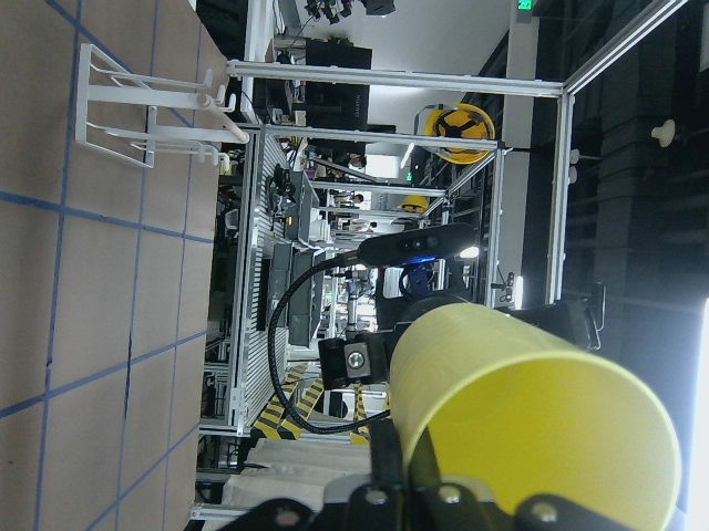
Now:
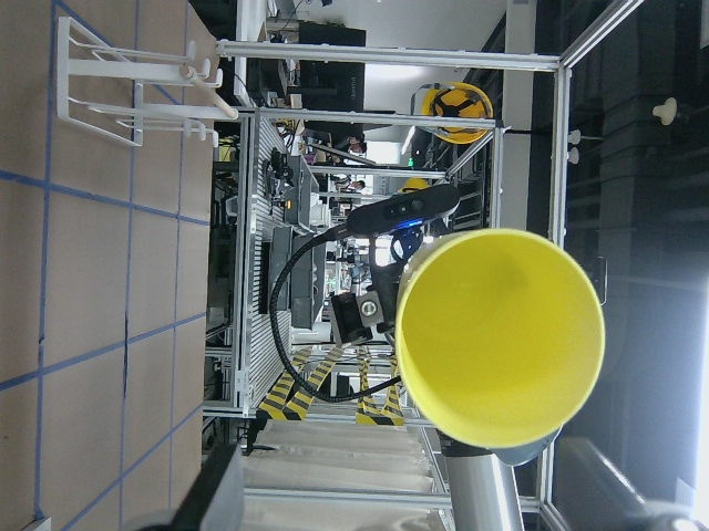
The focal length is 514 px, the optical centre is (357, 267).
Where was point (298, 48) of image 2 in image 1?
[306, 69]
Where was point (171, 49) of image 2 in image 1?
[184, 72]
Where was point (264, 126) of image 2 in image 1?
[268, 143]
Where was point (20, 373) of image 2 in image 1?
[27, 397]
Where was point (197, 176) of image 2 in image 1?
[204, 195]
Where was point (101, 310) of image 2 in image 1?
[108, 331]
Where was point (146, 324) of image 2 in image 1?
[149, 345]
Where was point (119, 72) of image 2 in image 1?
[136, 99]
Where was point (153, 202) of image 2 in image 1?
[161, 222]
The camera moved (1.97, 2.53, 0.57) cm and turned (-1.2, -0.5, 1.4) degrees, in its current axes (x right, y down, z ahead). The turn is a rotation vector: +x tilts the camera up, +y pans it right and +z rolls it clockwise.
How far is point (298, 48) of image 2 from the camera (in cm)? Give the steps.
Match in image 1: (306, 69)
Lens distortion: small
Corrected for the turn = (306, 69) rotated by (1.2, 0.5, -1.4) degrees = (305, 58)
Parallax in y = 58 − 48 = 10 px
Pixels from centre = 58 − 267 = -209 px
Depth = (focal length × move down − pixels from centre × move ahead) ÷ parallax = (514 × 2.53 − (-209) × 0.57) ÷ 10 = (1300.42 − (-119.13)) ÷ 10 = 1419.55 ÷ 10 = 142.0 cm
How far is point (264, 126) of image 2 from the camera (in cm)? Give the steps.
Match in image 1: (268, 143)
Lens distortion: small
Corrected for the turn = (268, 143) rotated by (1.2, 0.5, -1.4) degrees = (269, 134)
Parallax in y = 134 − 126 = 8 px, too small to triangulate
Estimated depth ≈ 202.9 cm
